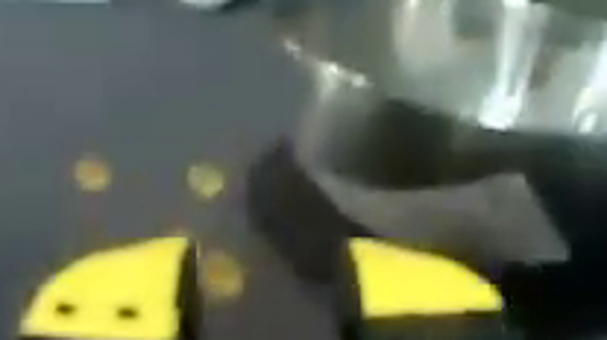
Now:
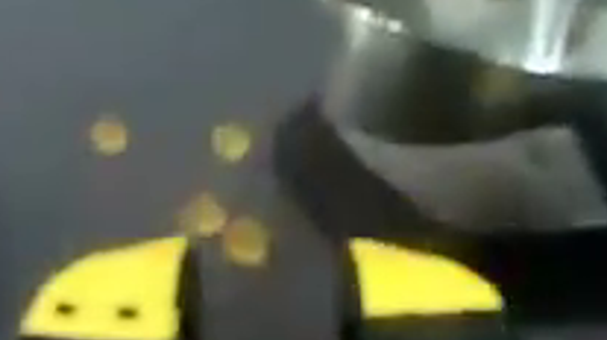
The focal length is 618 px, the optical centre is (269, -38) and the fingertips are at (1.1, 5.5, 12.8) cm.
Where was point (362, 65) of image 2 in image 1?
[330, 115]
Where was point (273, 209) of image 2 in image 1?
[246, 246]
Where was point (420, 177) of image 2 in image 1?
[391, 220]
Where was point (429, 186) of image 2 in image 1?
[399, 228]
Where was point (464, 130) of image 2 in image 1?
[431, 174]
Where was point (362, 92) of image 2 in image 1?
[331, 139]
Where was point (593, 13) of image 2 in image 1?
[557, 53]
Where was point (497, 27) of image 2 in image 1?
[462, 71]
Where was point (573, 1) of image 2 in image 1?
[537, 41]
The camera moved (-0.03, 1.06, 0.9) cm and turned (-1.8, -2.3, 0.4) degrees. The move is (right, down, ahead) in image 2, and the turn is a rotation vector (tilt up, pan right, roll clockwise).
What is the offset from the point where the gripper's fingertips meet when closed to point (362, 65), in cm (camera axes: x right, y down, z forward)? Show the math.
Match in image 1: (330, 115)
Lens distortion: small
Without the rotation = (330, 115) rotated by (1.8, 2.3, -0.4) degrees = (356, 95)
Shift in y = 95 - 65 = 30 px
Pixels from centre = 95 - (-38) = 133 px
Depth = (focal length * move down - pixels from centre * move ahead) / shift = (618 * 1.06 - 133 * 0.9) / 30 = (655.08 - 119.7) / 30 = 535.38 / 30 = 17.8 cm
Right of the camera = (x - centre x) * depth / focal length = (362 - 269) * 17.8 / 618 = 2.7 cm
Down from the camera = (y - centre y) * depth / focal length = (65 - (-38)) * 17.8 / 618 = 3.0 cm
Offset = (right, down, depth) - fingertips = (2.7, 3.0, 17.8) - (1.1, 5.5, 12.8) = (1.6, -2.5, 5.0) cm
Would closing now pinch that exact spot? no
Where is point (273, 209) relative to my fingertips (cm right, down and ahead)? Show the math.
Match in image 1: (246, 246)
Lens distortion: too large to triangulate
Depth by eye ≈ 22.0 cm
Right of the camera ≈ 0.2 cm
Down from the camera ≈ 9.3 cm
Offset = (right, down, depth) - fingertips = (0.2, 9.3, 22.0) - (1.1, 5.5, 12.8) = (-0.9, 3.8, 9.2) cm
Would closing now pinch that exact spot? no
